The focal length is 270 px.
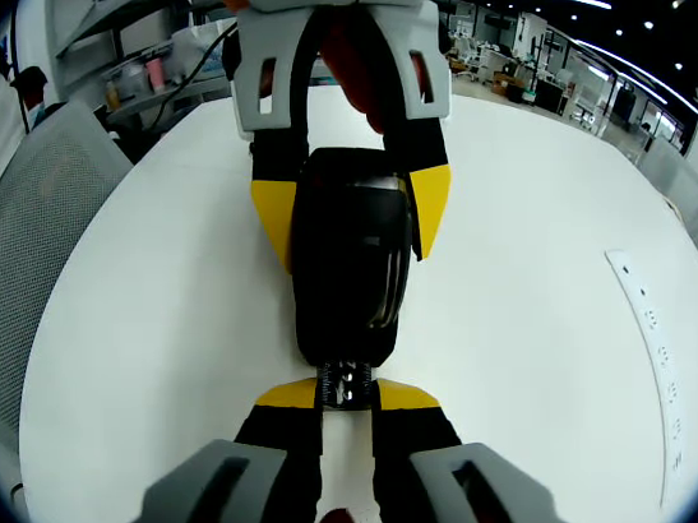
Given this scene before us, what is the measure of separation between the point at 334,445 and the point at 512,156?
1.215 ft

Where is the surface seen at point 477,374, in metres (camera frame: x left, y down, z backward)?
(-0.071, 0.063, -0.129)

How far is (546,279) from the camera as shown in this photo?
0.552 ft

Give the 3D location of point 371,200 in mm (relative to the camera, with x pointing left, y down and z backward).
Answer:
(-8, -20, -88)

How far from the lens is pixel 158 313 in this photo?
146 millimetres

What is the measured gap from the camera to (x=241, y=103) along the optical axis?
0.310 ft

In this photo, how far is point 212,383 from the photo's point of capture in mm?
123

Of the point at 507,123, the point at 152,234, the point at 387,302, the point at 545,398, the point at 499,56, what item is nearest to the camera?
the point at 387,302

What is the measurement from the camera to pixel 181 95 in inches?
30.66

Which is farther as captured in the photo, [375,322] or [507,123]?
[507,123]

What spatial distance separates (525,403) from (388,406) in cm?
9.6

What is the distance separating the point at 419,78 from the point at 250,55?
0.076 m

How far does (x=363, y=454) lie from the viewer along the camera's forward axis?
104 mm

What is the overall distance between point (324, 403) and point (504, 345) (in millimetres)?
110

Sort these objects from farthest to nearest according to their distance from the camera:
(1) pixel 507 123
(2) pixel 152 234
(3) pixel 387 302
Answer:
(1) pixel 507 123
(2) pixel 152 234
(3) pixel 387 302

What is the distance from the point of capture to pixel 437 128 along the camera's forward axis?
104mm

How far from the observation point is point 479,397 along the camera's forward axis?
0.394ft

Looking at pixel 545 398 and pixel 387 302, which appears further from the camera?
pixel 545 398

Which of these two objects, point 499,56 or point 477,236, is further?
point 499,56

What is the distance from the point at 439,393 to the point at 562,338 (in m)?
0.101

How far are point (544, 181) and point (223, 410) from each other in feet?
1.249

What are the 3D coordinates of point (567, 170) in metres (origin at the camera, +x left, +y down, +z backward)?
(-0.331, -0.135, -0.293)

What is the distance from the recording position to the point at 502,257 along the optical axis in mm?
182
